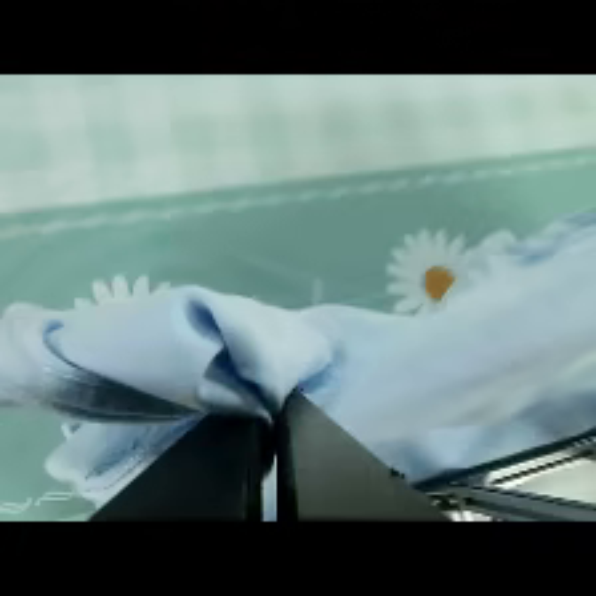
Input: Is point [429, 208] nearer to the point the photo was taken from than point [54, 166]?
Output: No
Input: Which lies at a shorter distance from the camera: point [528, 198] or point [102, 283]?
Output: Point [102, 283]
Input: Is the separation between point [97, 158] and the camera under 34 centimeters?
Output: No
